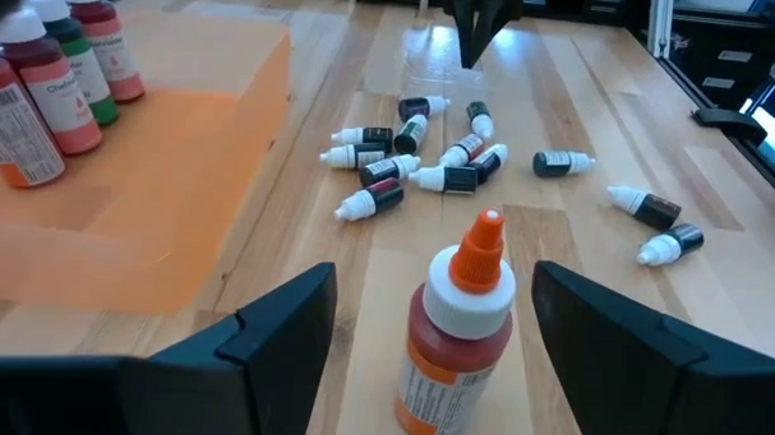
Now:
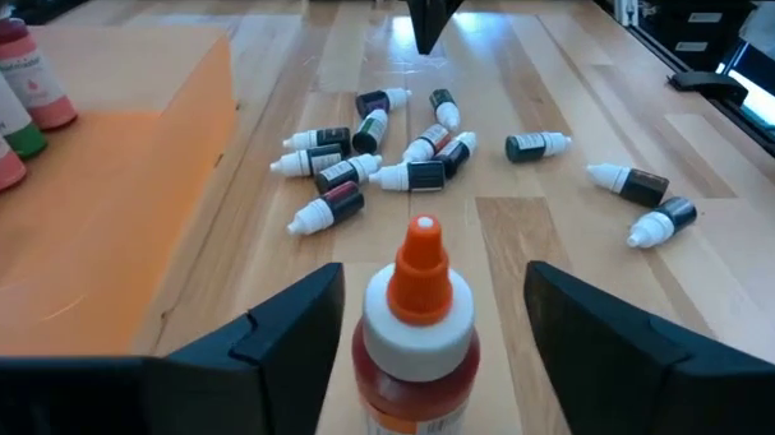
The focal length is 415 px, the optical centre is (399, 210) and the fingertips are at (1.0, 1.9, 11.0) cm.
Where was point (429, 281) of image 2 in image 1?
[488, 259]
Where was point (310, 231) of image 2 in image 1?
[354, 218]
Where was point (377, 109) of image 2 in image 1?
[418, 114]
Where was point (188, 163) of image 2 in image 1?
[250, 146]
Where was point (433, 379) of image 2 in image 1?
[477, 338]
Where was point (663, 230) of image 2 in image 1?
[671, 251]
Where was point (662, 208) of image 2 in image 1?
[672, 232]
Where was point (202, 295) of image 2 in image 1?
[257, 263]
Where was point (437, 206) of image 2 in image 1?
[467, 208]
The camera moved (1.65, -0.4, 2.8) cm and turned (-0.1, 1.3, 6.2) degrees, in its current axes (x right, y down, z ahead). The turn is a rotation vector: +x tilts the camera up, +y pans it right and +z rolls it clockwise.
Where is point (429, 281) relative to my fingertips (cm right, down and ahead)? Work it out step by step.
In image 1: (488, 259)
Lens distortion: small
Without the rotation = (488, 259) rotated by (0.1, -1.3, -6.2) degrees = (483, 249)
Parallax in x = 483 − 429 = 54 px
Pixels from centre = 483 − 399 = 84 px
Depth = (focal length × move right − pixels from centre × move ahead) / parallax = (415 × 1.65 − 84 × 2.8) / 54 = (684.75 − 235.2) / 54 = 449.55 / 54 = 8.3 cm
Right of the camera = (x − centre x) × depth / focal length = (429 − 399) × 8.3 / 415 = 0.6 cm
Down from the camera = (y − centre y) × depth / focal length = (281 − 210) × 8.3 / 415 = 1.4 cm
Offset = (right, down, depth) − fingertips = (0.6, 1.4, 8.3) − (1.0, 1.9, 11.0) = (-0.4, -0.5, -2.7) cm
Is that point where the fingertips would close? maybe
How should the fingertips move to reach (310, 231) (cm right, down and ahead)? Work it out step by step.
In image 1: (354, 218)
Lens distortion: small
Without the rotation = (354, 218) rotated by (0.1, -1.3, -6.2) degrees = (346, 223)
Parallax in x = 346 − 310 = 36 px
Pixels from centre = 346 − 399 = -53 px
Depth = (focal length × move right − pixels from centre × move ahead) / parallax = (415 × 1.65 − (-53) × 2.8) / 36 = (684.75 − (-148.4)) / 36 = 833.15 / 36 = 23.1 cm
Right of the camera = (x − centre x) × depth / focal length = (310 − 399) × 23.1 / 415 = -5.0 cm
Down from the camera = (y − centre y) × depth / focal length = (231 − 210) × 23.1 / 415 = 1.2 cm
Offset = (right, down, depth) − fingertips = (-5.0, 1.2, 23.1) − (1.0, 1.9, 11.0) = (-6.0, -0.7, 12.1) cm
Is that point where the fingertips would close? no
